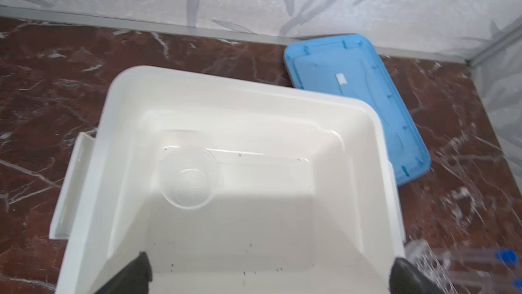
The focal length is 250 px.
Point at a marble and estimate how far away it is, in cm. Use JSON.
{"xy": [33, 73], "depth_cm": 40.9}
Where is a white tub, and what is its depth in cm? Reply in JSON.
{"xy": [276, 260], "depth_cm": 40.5}
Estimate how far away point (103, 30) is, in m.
0.468
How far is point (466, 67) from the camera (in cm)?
72.5
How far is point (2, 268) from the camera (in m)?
0.319
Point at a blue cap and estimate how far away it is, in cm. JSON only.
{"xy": [505, 256], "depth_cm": 53.0}
